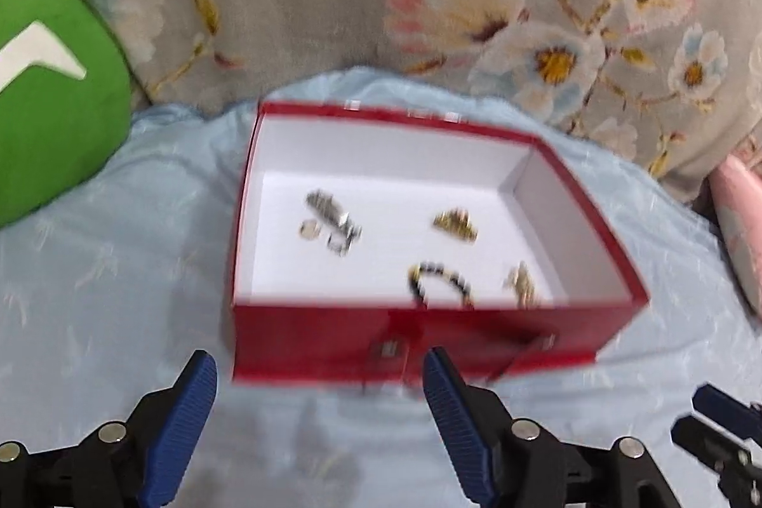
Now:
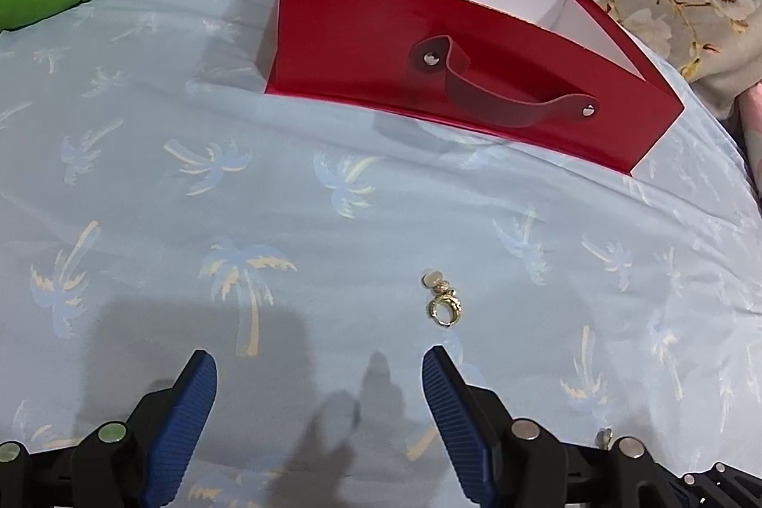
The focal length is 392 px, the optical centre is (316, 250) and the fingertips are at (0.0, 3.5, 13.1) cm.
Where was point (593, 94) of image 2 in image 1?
[554, 325]
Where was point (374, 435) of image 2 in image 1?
out of view
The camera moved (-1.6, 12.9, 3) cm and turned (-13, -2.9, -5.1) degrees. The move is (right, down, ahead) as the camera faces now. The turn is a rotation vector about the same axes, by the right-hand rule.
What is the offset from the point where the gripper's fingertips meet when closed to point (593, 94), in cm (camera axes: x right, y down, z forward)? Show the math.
Match in image 1: (554, 325)
Lens distortion: too large to triangulate
Estimated depth ≈ 21.1 cm
Right of the camera ≈ 19.7 cm
Down from the camera ≈ -11.1 cm
Offset = (right, down, depth) − fingertips = (19.7, -11.1, 21.1) − (0.0, 3.5, 13.1) = (19.7, -14.6, 8.0) cm
Is that point where the fingertips would close? no
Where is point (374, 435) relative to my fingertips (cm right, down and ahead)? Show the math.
Match in image 1: out of view, so can't triangulate
Estimated depth ≈ 14.0 cm
Right of the camera ≈ 2.2 cm
Down from the camera ≈ 7.3 cm
Offset = (right, down, depth) − fingertips = (2.2, 7.3, 14.0) − (0.0, 3.5, 13.1) = (2.2, 3.8, 0.9) cm
Is that point where the fingertips would close? no
